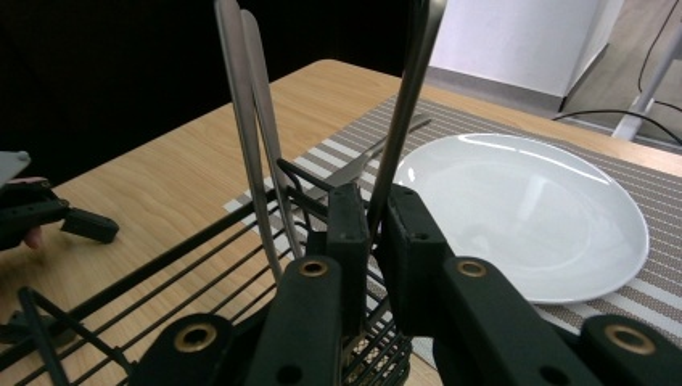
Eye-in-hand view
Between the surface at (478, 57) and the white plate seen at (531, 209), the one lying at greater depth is the surface at (478, 57).
